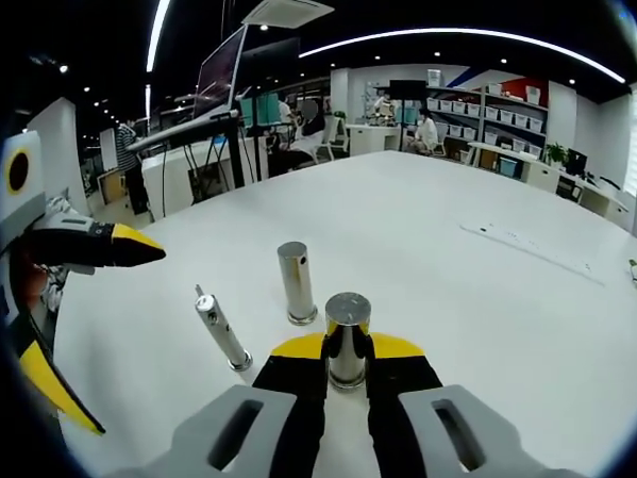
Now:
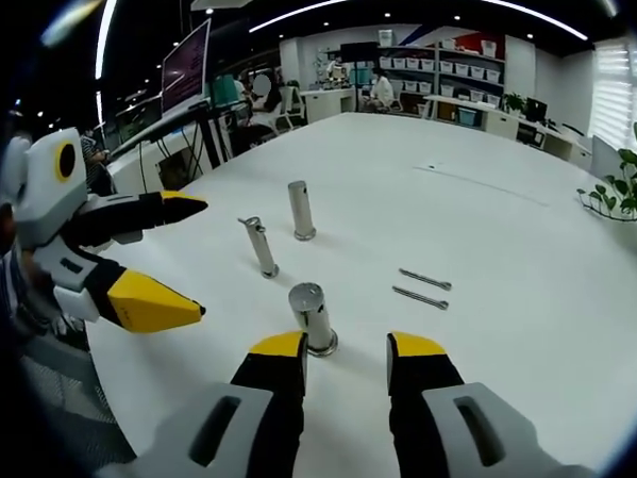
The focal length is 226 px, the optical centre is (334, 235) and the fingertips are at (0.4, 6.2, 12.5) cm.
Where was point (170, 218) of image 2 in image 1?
[121, 261]
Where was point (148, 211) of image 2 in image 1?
[96, 246]
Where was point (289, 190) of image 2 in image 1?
[279, 255]
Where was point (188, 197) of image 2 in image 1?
[140, 239]
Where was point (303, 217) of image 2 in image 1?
[302, 289]
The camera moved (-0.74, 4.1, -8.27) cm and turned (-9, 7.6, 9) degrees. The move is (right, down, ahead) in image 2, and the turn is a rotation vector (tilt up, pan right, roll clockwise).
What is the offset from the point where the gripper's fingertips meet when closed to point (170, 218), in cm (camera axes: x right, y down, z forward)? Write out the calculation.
Match in image 1: (121, 261)
Lens distortion: too large to triangulate
Depth ≈ 16.9 cm
Right of the camera ≈ -15.3 cm
Down from the camera ≈ -1.5 cm
From the fingertips = (right, down, depth) − fingertips = (-15.3, -1.5, 16.9) − (0.4, 6.2, 12.5) = (-15.7, -7.7, 4.4) cm
Between the fingers? no
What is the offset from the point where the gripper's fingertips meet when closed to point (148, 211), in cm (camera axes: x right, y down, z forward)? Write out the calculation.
Match in image 1: (96, 246)
Lens distortion: too large to triangulate
Depth ≈ 14.7 cm
Right of the camera ≈ -16.4 cm
Down from the camera ≈ -2.1 cm
From the fingertips = (right, down, depth) − fingertips = (-16.4, -2.1, 14.7) − (0.4, 6.2, 12.5) = (-16.8, -8.3, 2.2) cm
Between the fingers? no
